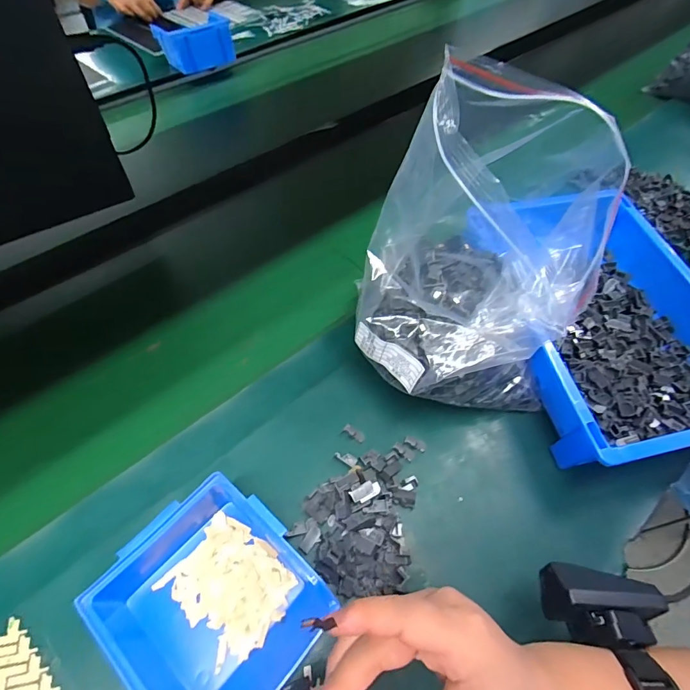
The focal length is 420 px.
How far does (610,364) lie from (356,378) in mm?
261

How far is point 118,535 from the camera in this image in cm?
35.7

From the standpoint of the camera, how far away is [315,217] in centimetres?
68.0

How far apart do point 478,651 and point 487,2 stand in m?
1.550

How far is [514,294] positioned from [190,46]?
2.559 ft

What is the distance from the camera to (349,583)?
33.6cm

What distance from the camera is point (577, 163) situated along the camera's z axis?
12.20 inches

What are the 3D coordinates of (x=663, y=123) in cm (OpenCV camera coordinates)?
(53.5, -37.2, 70.2)

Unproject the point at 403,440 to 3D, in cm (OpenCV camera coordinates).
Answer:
(5.7, 9.3, 40.7)

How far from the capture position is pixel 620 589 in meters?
0.272

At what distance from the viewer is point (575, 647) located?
0.247 meters

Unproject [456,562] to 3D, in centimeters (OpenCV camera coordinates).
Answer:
(9.7, 18.9, 36.3)

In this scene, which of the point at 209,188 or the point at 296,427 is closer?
the point at 296,427

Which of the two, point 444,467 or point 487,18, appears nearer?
point 444,467

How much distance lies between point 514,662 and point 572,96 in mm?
307

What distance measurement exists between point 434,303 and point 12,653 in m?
0.434

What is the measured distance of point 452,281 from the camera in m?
0.392

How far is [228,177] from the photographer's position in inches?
26.09

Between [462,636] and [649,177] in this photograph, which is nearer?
[462,636]

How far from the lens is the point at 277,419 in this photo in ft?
1.345

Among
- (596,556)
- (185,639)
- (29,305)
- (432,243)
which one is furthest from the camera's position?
(29,305)

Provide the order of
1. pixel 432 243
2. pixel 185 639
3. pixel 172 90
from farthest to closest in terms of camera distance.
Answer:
pixel 172 90
pixel 432 243
pixel 185 639

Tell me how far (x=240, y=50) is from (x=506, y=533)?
0.977 m
